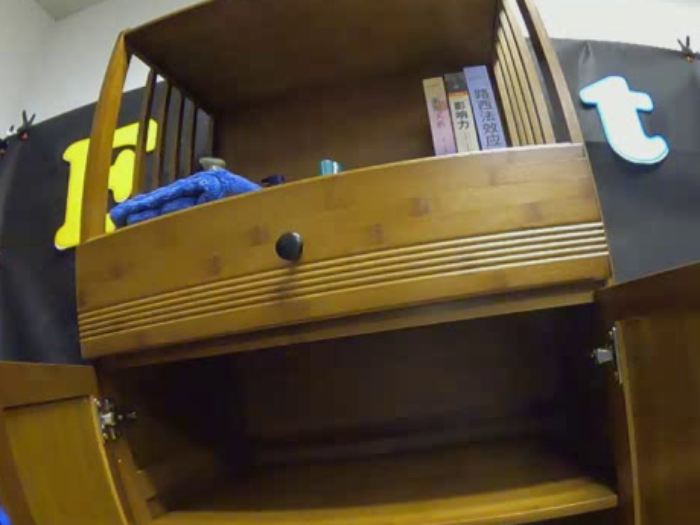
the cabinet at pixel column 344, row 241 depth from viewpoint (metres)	0.45
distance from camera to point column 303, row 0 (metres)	0.63
